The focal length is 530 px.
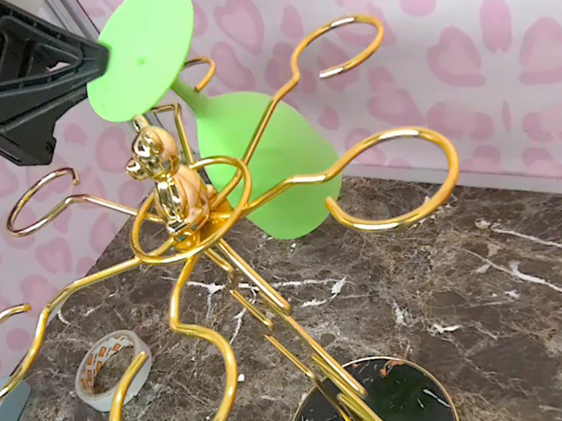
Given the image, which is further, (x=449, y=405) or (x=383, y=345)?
(x=383, y=345)

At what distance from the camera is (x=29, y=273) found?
827mm

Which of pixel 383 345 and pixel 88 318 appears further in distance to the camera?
pixel 88 318

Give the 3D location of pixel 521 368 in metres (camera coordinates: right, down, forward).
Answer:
(0.207, 0.127, 0.432)

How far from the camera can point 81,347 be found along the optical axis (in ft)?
2.333

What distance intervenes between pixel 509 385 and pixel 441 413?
0.065 m

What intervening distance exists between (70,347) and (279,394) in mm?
347

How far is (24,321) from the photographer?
818 mm

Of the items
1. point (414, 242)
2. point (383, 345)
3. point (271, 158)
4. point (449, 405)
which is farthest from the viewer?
point (414, 242)

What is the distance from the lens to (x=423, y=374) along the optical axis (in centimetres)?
44.5

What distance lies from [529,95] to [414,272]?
19.6 centimetres

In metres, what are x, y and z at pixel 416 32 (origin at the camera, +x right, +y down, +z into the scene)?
(0.139, -0.163, 0.557)

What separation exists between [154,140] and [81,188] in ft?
2.245

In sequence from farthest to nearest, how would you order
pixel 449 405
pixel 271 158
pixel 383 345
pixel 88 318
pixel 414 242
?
pixel 88 318 > pixel 414 242 > pixel 383 345 > pixel 449 405 > pixel 271 158

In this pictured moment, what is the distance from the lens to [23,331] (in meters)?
0.820

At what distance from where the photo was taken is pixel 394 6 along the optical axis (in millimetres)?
552

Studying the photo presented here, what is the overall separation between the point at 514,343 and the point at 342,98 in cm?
34.9

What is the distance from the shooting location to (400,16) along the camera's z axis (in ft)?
1.825

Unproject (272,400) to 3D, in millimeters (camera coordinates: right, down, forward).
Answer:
(-7, 183, 520)

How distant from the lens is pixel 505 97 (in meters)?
0.550

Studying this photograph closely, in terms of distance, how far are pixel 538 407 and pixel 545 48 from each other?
29.9cm

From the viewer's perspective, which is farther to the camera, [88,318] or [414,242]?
[88,318]

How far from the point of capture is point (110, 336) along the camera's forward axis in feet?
2.174
